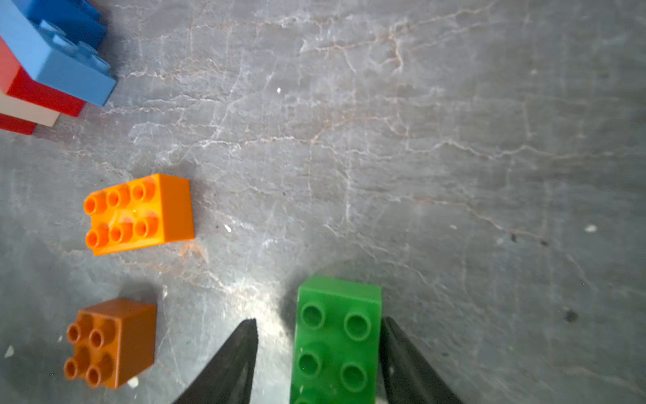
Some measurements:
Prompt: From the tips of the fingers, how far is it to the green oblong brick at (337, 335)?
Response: It's 0.016 m.

